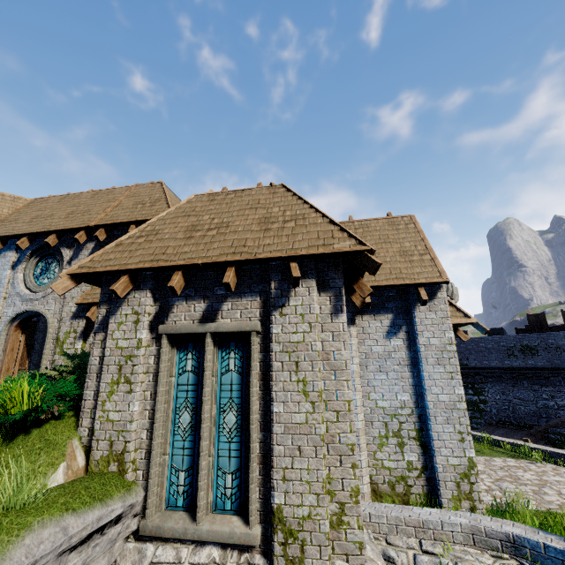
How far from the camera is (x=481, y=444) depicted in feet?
39.5

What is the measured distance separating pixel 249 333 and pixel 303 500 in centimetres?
314

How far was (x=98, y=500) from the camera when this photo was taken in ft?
15.2

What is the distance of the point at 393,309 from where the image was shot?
338 inches

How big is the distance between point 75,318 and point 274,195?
27.8ft

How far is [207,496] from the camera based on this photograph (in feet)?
18.0

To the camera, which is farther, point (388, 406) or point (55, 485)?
point (388, 406)

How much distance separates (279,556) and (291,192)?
8.00 meters

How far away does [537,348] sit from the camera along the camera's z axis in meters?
21.9

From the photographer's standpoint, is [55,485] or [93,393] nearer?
[55,485]

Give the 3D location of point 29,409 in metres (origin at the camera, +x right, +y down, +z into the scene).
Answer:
(-5.47, 2.74, 6.11)

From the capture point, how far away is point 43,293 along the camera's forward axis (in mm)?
10844

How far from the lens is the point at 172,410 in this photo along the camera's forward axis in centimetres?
611

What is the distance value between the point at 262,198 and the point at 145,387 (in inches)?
226

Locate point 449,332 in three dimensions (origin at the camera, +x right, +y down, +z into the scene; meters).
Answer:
(4.72, 1.41, 7.96)

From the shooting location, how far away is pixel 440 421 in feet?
24.4

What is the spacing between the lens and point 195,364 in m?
6.28

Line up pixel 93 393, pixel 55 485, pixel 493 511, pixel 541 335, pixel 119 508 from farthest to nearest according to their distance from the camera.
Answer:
pixel 541 335 > pixel 493 511 > pixel 93 393 > pixel 55 485 > pixel 119 508

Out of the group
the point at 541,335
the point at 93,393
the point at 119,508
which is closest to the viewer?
the point at 119,508

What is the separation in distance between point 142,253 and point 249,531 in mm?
6158

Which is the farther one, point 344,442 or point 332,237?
point 332,237

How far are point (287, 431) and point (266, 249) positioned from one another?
364 cm

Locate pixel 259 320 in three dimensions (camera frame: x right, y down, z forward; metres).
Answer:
(-0.51, 0.84, 6.14)
